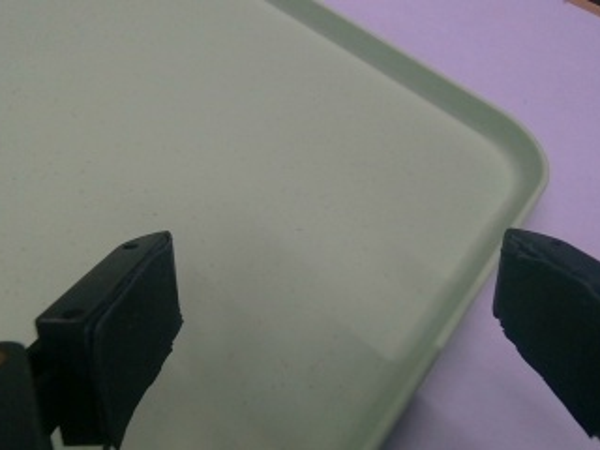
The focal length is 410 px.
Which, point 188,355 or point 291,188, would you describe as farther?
point 291,188

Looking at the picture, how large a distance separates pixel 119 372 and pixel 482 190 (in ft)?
0.52

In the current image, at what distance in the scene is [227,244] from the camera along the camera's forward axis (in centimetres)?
13.6

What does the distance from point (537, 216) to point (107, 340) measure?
174 millimetres

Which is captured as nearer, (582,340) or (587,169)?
(582,340)

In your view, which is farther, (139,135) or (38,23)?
(38,23)

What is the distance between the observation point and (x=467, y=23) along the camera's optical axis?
272 millimetres

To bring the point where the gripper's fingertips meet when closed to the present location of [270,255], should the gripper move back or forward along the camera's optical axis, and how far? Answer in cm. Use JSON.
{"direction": "forward", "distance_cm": 2.4}

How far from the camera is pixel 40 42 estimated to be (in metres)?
0.18

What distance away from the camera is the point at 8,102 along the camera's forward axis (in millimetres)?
154

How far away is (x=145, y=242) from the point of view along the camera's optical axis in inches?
3.37

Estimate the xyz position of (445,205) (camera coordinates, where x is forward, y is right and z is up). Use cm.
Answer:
(16.5, 5.9, 0.8)

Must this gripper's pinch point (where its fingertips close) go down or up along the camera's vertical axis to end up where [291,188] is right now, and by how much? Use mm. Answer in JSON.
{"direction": "up", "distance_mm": 20}

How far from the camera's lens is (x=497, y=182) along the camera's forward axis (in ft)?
0.58

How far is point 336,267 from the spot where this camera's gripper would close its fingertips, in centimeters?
2.8

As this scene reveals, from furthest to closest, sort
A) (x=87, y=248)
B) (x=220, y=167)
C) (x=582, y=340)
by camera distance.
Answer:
1. (x=220, y=167)
2. (x=87, y=248)
3. (x=582, y=340)

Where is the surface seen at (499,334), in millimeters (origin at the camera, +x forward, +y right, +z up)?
(137, 67, -37)

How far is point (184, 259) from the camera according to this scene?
5.12 inches

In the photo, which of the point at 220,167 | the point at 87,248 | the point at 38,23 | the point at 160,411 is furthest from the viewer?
the point at 38,23

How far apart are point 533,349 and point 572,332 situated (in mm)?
12

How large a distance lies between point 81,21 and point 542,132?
23.7cm

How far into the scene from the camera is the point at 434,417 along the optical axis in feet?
0.38

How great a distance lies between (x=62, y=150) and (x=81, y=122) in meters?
0.01

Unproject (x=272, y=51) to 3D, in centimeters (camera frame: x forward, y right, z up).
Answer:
(20.5, -1.4, 8.7)

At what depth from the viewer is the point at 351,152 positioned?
6.80 inches

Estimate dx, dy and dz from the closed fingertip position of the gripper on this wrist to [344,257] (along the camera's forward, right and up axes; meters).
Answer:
(0.029, 0.006, -0.005)

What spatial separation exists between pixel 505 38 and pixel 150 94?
232 mm
